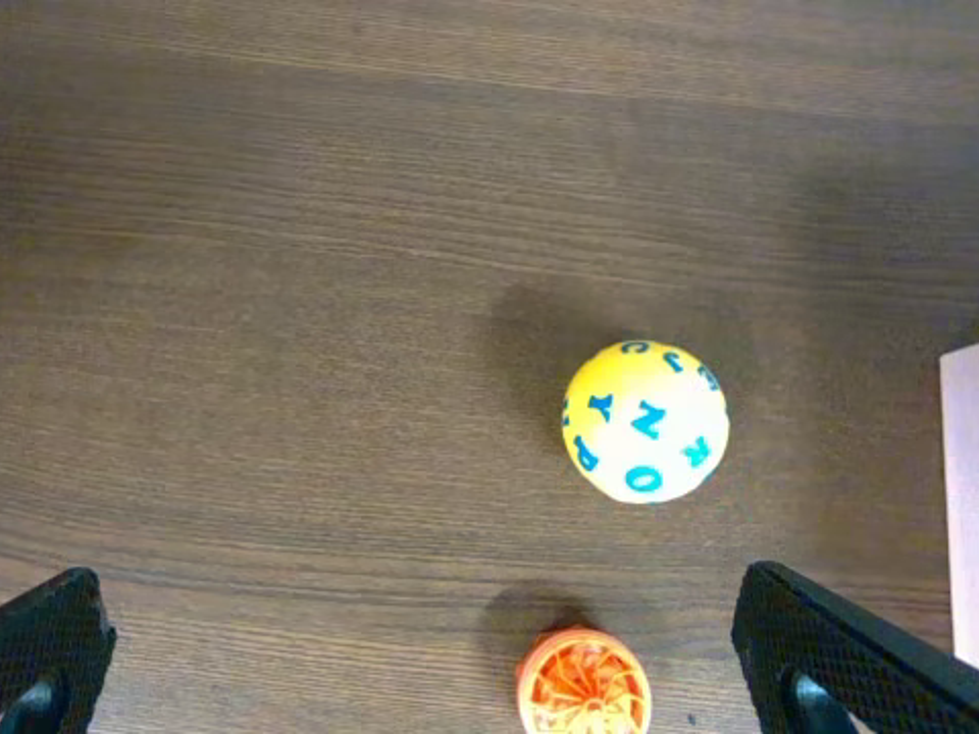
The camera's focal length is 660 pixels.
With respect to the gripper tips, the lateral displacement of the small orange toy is 6 cm to the right.
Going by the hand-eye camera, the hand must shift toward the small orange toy down.
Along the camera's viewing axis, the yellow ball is 24 cm out.
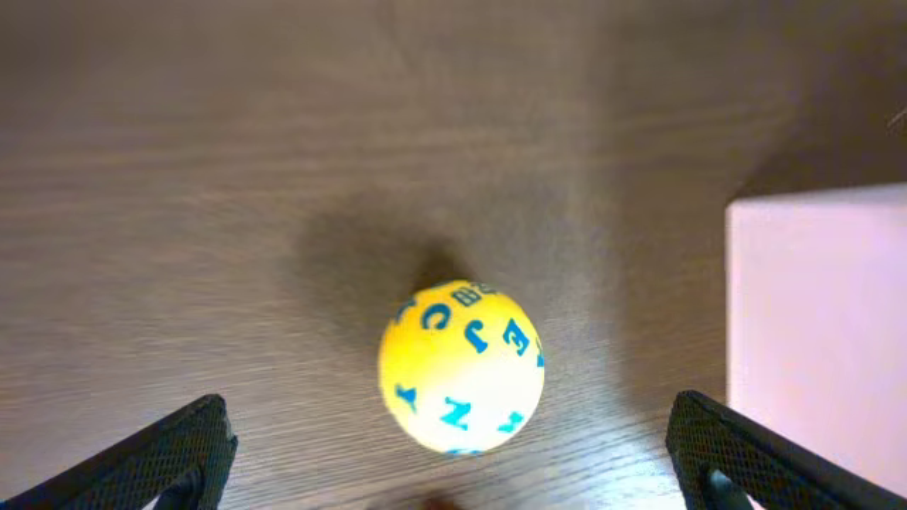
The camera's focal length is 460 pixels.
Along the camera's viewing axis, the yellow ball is 16 cm out.
